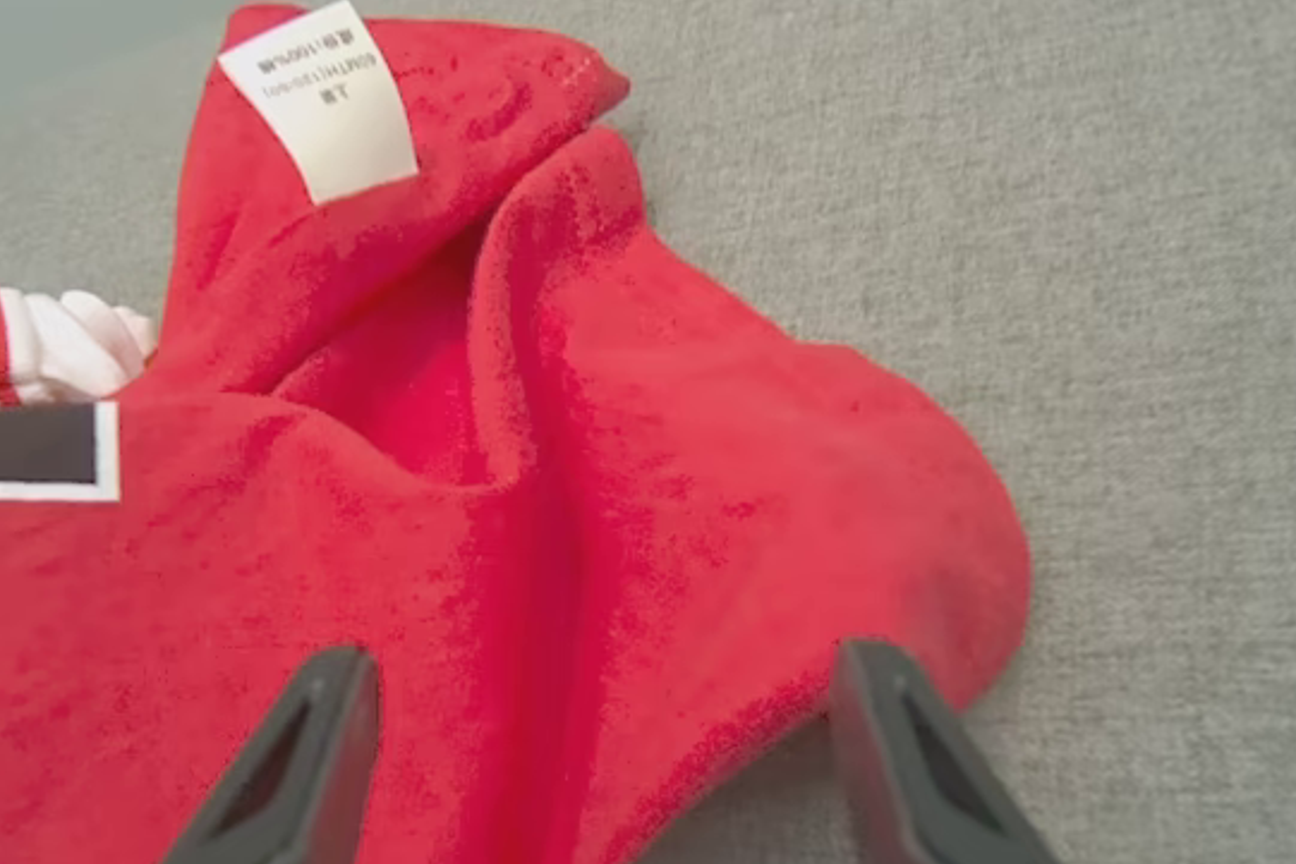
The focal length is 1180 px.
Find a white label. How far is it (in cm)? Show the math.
Pixel: (310, 70)
Edge pixels: (285, 26), (358, 190)
Span in the image = sqrt((358 - 285)^2 + (190 - 26)^2) = 180 px
Physical span ≈ 3.1 cm
Depth = focal length * physical span / span in the image = 1180 * 3.1 / 180 = 20.3 cm
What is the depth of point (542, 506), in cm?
16.3
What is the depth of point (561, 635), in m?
0.16
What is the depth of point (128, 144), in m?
0.37
